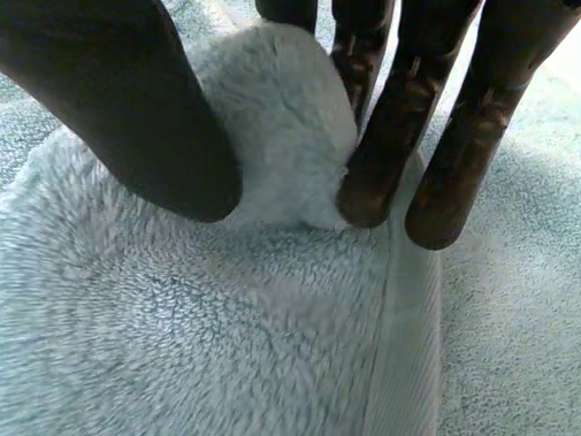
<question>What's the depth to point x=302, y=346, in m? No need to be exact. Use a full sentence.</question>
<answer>From the lens, point x=302, y=346 is about 0.12 m away.</answer>
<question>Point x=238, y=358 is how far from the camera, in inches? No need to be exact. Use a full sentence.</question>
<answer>The camera is separated from point x=238, y=358 by 5 in.</answer>
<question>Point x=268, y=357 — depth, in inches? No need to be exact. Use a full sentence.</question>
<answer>In camera coordinates, point x=268, y=357 has a depth of 5 in.</answer>
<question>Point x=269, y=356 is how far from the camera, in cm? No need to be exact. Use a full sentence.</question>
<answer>Point x=269, y=356 has a depth from the camera of 12 cm.</answer>
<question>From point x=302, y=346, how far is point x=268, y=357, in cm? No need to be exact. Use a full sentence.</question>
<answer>Measured point to point, point x=302, y=346 and point x=268, y=357 are 1 cm apart.</answer>
